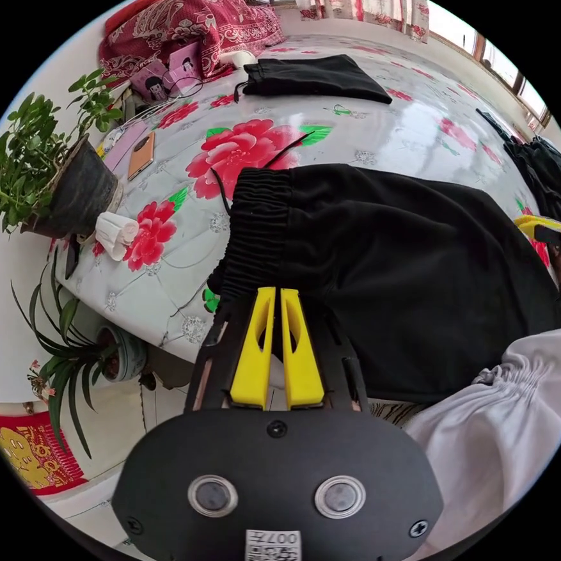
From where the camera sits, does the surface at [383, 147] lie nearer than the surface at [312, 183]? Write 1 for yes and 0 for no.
0
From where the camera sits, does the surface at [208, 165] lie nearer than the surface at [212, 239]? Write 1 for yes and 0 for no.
0
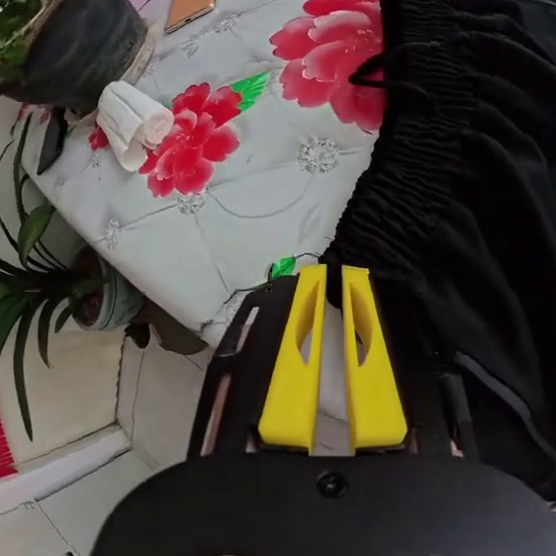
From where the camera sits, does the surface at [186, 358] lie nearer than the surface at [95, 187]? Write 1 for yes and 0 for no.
0
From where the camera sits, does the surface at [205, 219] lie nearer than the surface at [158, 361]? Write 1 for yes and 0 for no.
1
